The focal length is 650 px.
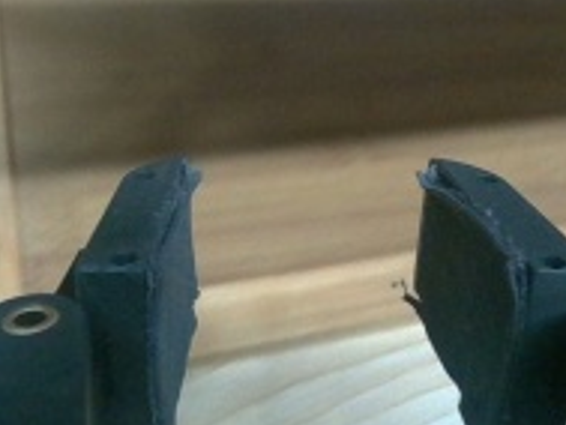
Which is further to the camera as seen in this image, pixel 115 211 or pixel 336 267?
pixel 336 267

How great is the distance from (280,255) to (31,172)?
0.087 m

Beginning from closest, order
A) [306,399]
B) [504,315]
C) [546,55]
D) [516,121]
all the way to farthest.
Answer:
[504,315], [306,399], [516,121], [546,55]

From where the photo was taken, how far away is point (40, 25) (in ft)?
0.849

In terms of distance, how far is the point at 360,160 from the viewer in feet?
0.806

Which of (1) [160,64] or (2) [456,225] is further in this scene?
(1) [160,64]

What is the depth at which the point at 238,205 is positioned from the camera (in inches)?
8.68

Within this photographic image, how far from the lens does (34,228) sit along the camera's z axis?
19.8cm

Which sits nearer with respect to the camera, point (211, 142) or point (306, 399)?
point (306, 399)

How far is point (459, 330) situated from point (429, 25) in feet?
0.822

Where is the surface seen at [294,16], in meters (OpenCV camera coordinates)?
(0.005, -0.090, 0.297)

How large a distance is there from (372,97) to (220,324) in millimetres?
129

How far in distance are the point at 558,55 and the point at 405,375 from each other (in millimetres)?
198

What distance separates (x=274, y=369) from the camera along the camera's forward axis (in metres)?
0.190

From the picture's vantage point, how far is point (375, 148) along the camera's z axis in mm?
251

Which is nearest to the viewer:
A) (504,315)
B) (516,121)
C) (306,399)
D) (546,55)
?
(504,315)

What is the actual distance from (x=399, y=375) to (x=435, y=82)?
141 mm

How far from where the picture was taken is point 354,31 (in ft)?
0.977

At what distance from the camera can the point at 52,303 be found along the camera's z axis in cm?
7.3

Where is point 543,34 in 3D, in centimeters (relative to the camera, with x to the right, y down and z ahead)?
(12.9, -8.9, 32.7)

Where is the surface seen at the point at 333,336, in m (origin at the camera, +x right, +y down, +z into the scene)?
(0.015, 0.038, 0.200)

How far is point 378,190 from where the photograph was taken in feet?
0.778

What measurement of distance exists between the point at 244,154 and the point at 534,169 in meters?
0.116
